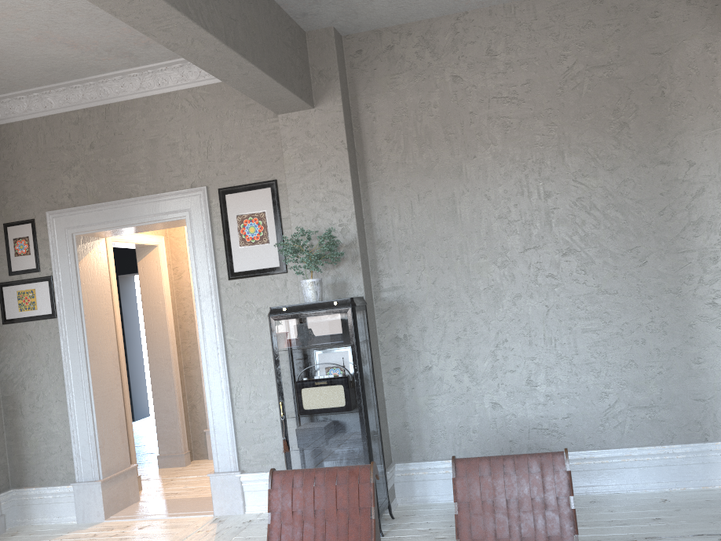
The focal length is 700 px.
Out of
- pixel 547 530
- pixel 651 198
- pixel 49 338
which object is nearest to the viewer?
pixel 547 530

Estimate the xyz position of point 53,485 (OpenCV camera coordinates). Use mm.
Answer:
(-2372, 1669, 5514)

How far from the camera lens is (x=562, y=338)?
4.53m

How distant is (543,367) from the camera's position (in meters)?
4.56

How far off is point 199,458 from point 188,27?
506 cm

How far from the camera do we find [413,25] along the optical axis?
4.80m

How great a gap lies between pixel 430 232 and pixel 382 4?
1.50m

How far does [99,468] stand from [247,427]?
4.16ft

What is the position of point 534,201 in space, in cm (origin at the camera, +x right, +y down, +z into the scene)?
(116, -46, 458)

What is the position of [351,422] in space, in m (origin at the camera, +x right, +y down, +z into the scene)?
(-0.05, 0.93, 4.26)

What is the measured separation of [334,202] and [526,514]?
2.55 m

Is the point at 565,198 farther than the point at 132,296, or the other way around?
the point at 132,296

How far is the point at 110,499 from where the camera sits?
5454mm

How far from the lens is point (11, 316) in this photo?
18.4 feet

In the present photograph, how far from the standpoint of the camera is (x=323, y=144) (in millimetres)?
4762

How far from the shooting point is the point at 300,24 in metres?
4.67

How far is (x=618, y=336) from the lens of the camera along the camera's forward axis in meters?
4.44

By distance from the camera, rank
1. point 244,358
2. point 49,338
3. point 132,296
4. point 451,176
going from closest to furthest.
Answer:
1. point 451,176
2. point 244,358
3. point 49,338
4. point 132,296

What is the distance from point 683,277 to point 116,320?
181 inches

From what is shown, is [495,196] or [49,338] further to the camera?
[49,338]

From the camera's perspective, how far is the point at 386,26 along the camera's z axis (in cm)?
484

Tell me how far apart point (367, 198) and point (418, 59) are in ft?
3.33

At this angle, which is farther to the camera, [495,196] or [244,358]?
[244,358]
